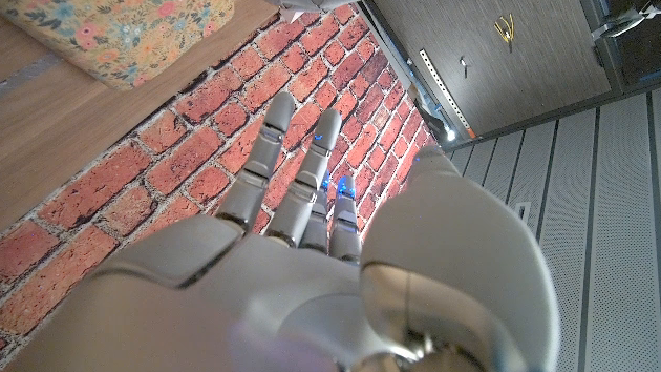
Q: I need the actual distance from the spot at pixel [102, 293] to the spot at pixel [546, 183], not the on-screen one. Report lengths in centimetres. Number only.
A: 200.0
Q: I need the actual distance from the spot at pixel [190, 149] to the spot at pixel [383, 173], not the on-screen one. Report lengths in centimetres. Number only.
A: 62.8
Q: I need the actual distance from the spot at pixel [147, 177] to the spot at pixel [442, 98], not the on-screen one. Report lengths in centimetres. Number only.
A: 225.3
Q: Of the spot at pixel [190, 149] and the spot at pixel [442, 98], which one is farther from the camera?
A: spot at pixel [442, 98]
